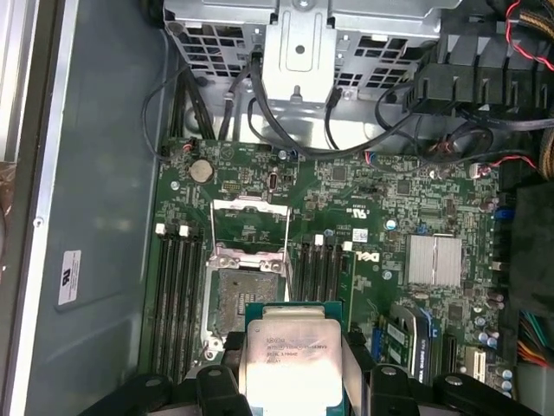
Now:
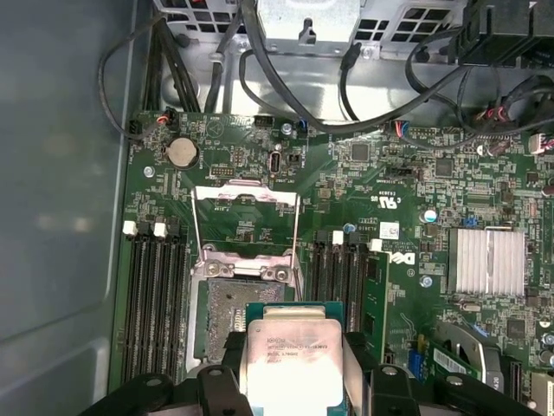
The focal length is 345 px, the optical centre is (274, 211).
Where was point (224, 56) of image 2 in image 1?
[235, 95]
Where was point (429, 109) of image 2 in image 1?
[395, 140]
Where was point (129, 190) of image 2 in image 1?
[159, 199]
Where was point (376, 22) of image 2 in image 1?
[352, 75]
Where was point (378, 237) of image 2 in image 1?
[351, 240]
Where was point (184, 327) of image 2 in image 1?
[200, 306]
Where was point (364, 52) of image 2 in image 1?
[345, 94]
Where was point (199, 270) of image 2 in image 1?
[212, 263]
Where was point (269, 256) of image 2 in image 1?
[267, 253]
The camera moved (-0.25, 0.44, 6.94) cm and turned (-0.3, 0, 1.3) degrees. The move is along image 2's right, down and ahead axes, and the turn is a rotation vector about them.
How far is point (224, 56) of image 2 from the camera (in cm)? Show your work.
Same point in image 1: (235, 95)
Lens distortion: small
Without the rotation = (235, 95) rotated by (0.3, 0, -1.3) degrees = (232, 94)
Shift in y = 94 - 56 = 38 px
Pixels from centre = 94 - 211 = -117 px
Depth = (focal length × move down - pixels from centre × move ahead) / shift = (345 × 0.44 - (-117) × 6.94) / 38 = (151.8 - (-811.98)) / 38 = 963.78 / 38 = 25.4 cm
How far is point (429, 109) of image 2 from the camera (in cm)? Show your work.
Same point in image 1: (395, 140)
Lens distortion: small
Without the rotation = (395, 140) rotated by (0.3, 0, -1.3) degrees = (393, 135)
Shift in x = 393 - 429 = -36 px
Pixels from centre = 393 - 274 = 119 px
Depth = (focal length × move right - pixels from centre × move ahead) / shift = (345 × (-0.25) - 119 × 6.94) / (-36) = (-86.25 - 825.86) / (-36) = -912.11 / (-36) = 25.3 cm
